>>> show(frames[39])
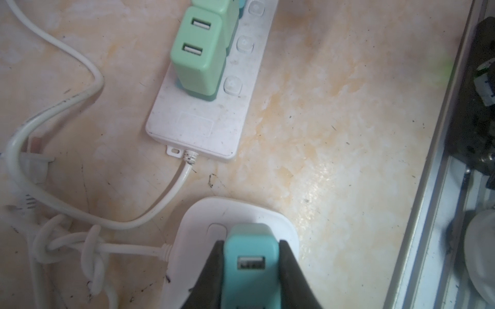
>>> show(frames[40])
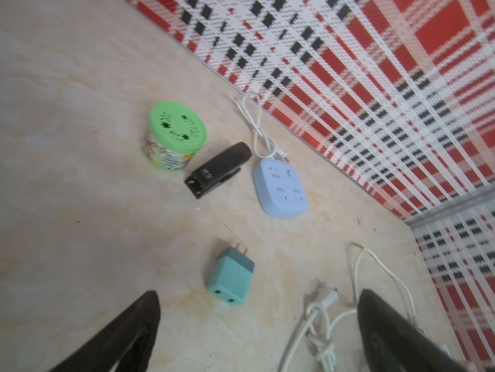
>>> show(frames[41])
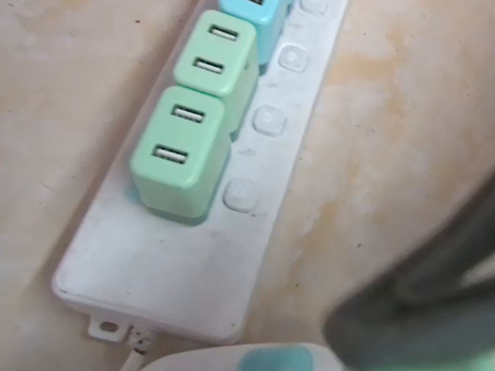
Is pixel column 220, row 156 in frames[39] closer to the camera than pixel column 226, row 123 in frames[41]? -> yes
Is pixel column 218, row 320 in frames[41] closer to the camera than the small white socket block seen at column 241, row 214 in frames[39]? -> no
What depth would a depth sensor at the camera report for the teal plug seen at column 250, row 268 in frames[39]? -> around 7.6 centimeters
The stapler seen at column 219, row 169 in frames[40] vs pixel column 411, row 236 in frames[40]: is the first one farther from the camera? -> no
